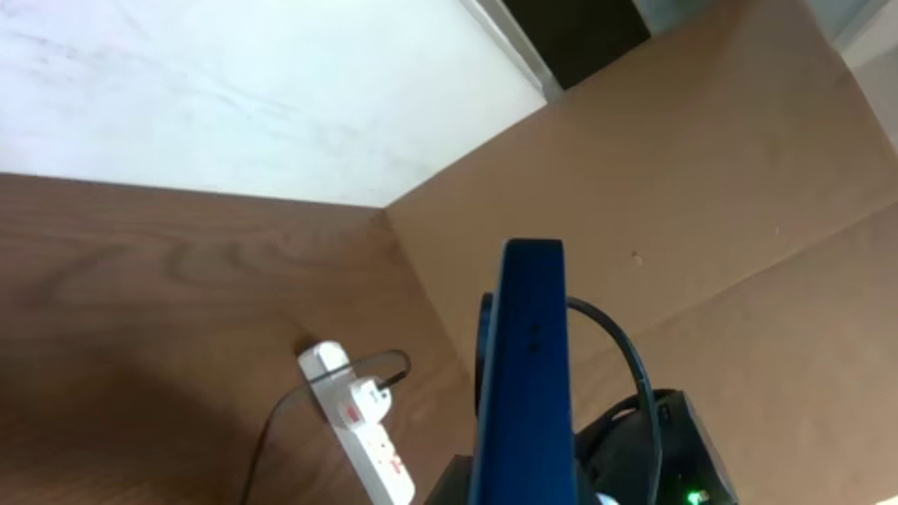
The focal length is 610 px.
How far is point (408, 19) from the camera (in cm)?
56.2
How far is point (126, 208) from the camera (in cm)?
56.8
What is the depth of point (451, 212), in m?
1.092
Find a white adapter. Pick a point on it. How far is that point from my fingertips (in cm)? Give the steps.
Where the fingertips would meet: pixel (515, 488), depth ≈ 9.5 cm
White adapter: pixel (352, 401), depth ≈ 66.0 cm
Ahead = object depth − fingertip depth = 66.0 − 9.5 = 56.5 cm
Right of the fingertips ≈ -18.2 cm
Down from the fingertips ≈ 10.5 cm
Straight-line distance = √(ahead² + right² + down²) = √(56.5² + (-18.2)² + 10.5²) = 60.3 cm
